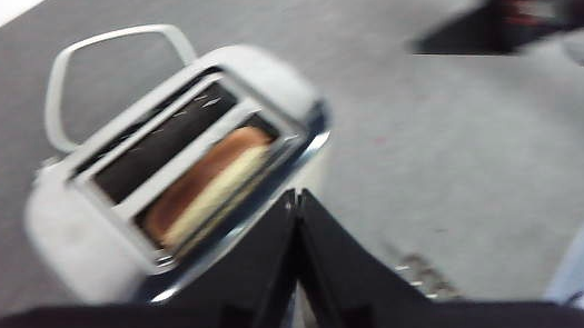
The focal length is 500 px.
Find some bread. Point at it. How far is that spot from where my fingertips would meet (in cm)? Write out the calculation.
Where the fingertips would meet: pixel (300, 225), depth ≈ 12.3 cm
Bread: pixel (180, 209), depth ≈ 39.8 cm
Forward = object depth - fingertip depth = 39.8 - 12.3 = 27.5 cm
Right of the fingertips ≈ -9.2 cm
Down from the fingertips ≈ 5.3 cm
Straight-line distance = sqrt(forward^2 + right^2 + down^2) = sqrt(27.5^2 + (-9.2)^2 + 5.3^2) = 29.5 cm
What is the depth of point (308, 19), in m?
0.766
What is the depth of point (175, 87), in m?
0.463
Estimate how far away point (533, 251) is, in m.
0.575
